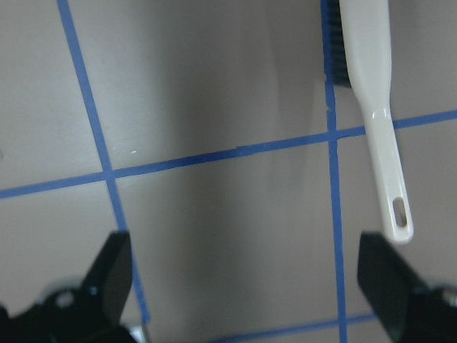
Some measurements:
Question: Okay, and how long is the brush handle near (394, 202)?
Answer: Around 12.2 centimetres long.

Question: Find the depth of the brush handle near (394, 202).
Answer: Looks like 33.9 centimetres.

Question: How much is the width of the brush handle near (394, 202)?
Answer: That'd be about 2.3 centimetres.

